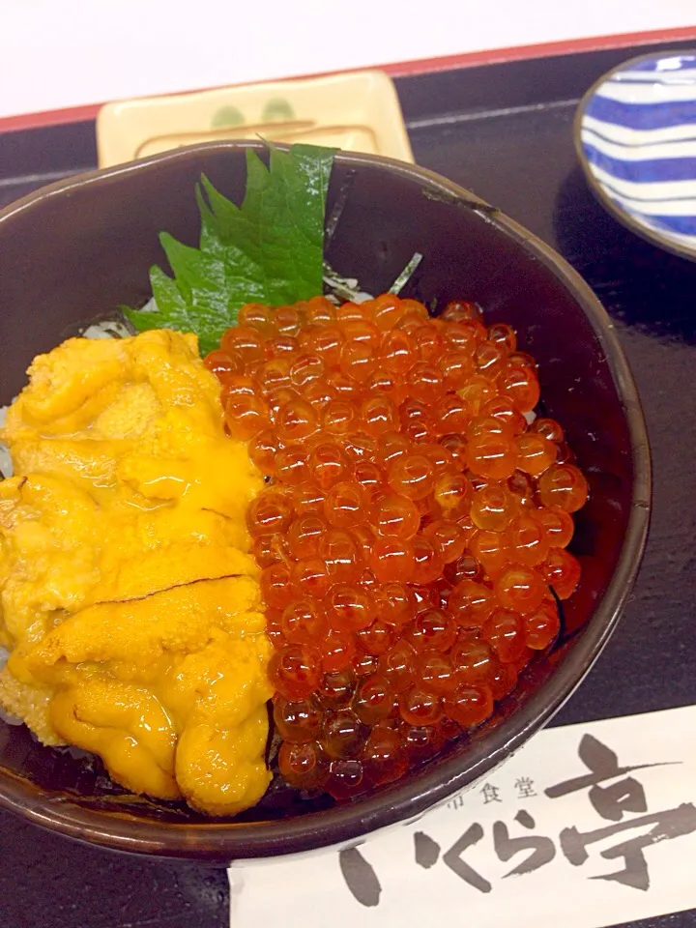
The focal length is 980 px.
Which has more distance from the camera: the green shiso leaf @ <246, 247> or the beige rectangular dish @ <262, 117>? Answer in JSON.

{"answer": "beige rectangular dish"}

